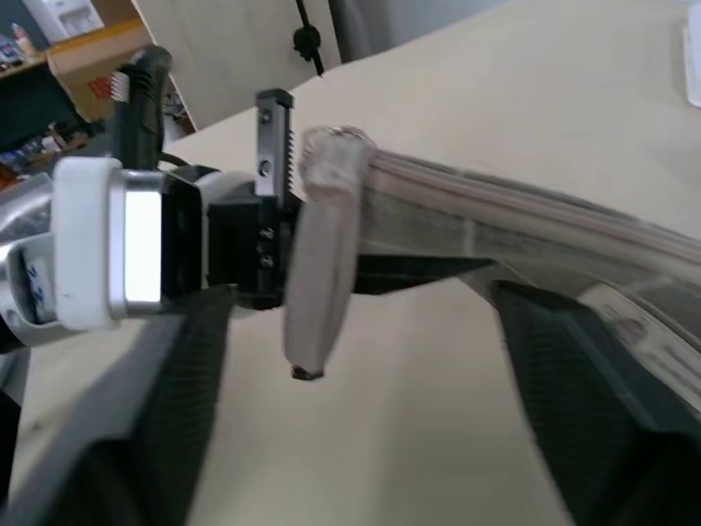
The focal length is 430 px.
Tell me the distance from the camera to the pouch at (493, 209). -> Approximately 0.093 m
Pick the farther one: the spot at pixel (125, 467) or the spot at pixel (78, 317). -> The spot at pixel (78, 317)
Along the viewing direction, how far away is the spot at pixel (157, 284)? -> Approximately 0.117 m
Work out how far the spot at pixel (152, 96) is from the camera's viewpoint. -> Approximately 0.159 m
In terms of depth, which comes first from the camera: the spot at pixel (220, 214) or the spot at pixel (675, 105)? -> The spot at pixel (220, 214)
The spot at pixel (278, 118) — depth? -> Approximately 0.157 m
